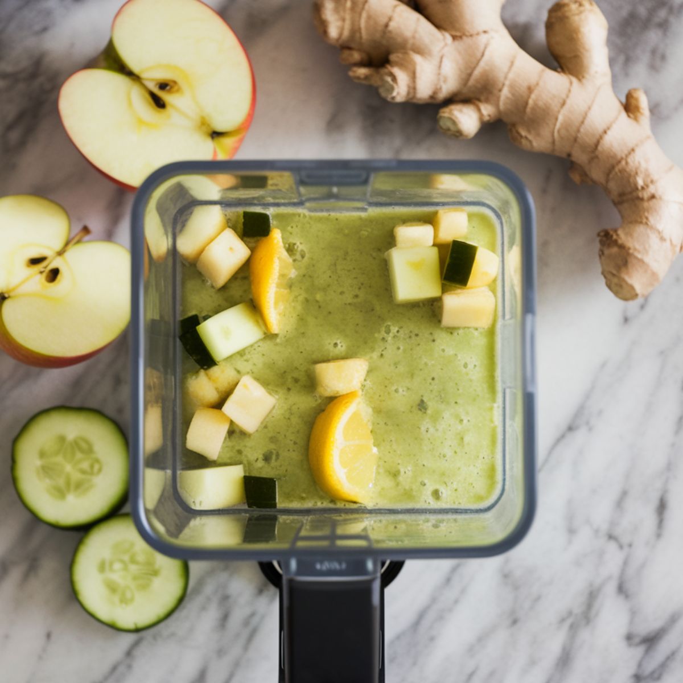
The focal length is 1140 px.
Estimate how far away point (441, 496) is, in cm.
44.4
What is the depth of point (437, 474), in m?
0.444
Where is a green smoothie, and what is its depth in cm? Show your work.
Position in the image: (400, 376)
Opposite edges: (274, 212), (485, 502)
Apparent span = sqrt((485 - 274)**2 + (502 - 212)**2) = 359 px
Physical span ~ 13.9 cm
Depth = focal length * physical span / apparent span = 1140 * 13.9 / 359 = 44.1 cm
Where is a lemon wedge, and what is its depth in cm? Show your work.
Position in the image: (344, 450)
Opposite edges: (339, 396), (348, 499)
Apparent span = sqrt((348 - 339)**2 + (499 - 396)**2) = 103 px
Physical span ~ 3.9 cm
Depth = focal length * physical span / apparent span = 1140 * 3.9 / 103 = 43.2 cm
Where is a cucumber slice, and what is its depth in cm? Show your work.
Position in the image: (70, 467)
Opposite edges: (45, 410), (95, 521)
Apparent span = sqrt((95 - 45)**2 + (521 - 410)**2) = 122 px
Physical span ~ 4.9 cm
Depth = focal length * physical span / apparent span = 1140 * 4.9 / 122 = 45.8 cm
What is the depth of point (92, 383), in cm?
47.5
